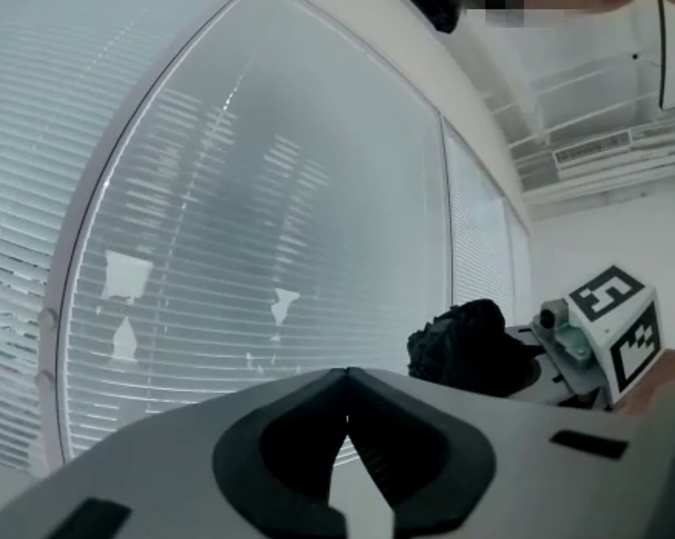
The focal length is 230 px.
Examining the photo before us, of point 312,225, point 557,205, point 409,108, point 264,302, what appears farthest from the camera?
point 557,205

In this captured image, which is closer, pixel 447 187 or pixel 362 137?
pixel 362 137

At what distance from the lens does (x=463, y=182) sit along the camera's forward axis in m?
1.171

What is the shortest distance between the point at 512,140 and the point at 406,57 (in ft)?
7.401

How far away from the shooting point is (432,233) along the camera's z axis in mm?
891

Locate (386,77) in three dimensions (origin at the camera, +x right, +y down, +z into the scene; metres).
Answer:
(0.210, -0.869, 0.856)

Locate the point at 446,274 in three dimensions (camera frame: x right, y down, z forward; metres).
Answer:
(0.458, 0.024, 0.922)

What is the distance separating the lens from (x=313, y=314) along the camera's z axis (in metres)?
0.540

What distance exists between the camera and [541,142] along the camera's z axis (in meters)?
2.029

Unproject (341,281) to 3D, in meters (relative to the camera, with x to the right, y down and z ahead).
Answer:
(0.010, 0.030, 0.597)

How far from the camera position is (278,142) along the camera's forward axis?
528 millimetres

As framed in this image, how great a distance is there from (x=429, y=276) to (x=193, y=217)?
2.535 ft

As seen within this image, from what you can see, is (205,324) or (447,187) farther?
(447,187)

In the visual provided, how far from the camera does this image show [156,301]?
0.352 m

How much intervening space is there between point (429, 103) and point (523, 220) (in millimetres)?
1966

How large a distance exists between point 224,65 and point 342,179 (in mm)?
447

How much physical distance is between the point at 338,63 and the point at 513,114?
2.546 m

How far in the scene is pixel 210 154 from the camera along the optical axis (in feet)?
1.409

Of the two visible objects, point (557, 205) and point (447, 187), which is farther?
point (557, 205)

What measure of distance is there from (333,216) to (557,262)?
309.1 centimetres

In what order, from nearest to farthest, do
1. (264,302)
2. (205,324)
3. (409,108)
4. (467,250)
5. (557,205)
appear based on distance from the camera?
(205,324) < (264,302) < (409,108) < (467,250) < (557,205)

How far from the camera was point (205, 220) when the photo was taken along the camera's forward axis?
418 mm

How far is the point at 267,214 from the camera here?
1.631 ft
